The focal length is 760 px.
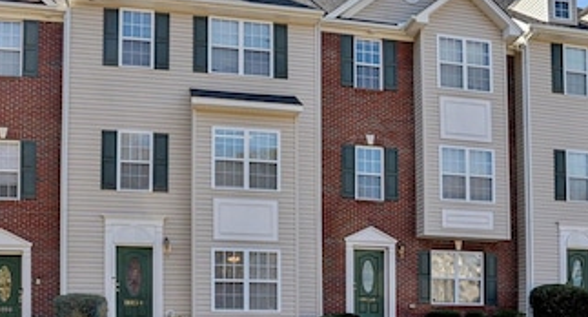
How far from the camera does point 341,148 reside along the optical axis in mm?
20412

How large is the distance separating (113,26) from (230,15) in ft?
9.68

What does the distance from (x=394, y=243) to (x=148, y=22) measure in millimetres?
8568

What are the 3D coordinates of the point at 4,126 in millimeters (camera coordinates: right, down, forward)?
(-7015, -767, 18442)

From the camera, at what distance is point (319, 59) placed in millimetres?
20403

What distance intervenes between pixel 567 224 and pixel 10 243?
15.0m

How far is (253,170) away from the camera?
19.2 meters

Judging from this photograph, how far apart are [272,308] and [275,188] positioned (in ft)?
9.89

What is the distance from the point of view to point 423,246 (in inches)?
815

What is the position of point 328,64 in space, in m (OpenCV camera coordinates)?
(0.92, -2.50, 20.65)

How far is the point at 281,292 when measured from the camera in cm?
1900

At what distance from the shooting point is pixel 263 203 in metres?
19.0

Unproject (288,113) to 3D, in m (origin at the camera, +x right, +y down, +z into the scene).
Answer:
(-0.14, -1.11, 19.25)

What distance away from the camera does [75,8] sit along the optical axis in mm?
18841

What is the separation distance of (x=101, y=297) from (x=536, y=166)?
12440 millimetres

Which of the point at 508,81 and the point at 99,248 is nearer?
the point at 99,248

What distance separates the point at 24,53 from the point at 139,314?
6.96m

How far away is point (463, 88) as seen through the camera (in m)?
21.2

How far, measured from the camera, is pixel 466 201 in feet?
68.2

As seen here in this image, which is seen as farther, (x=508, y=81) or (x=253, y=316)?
(x=508, y=81)
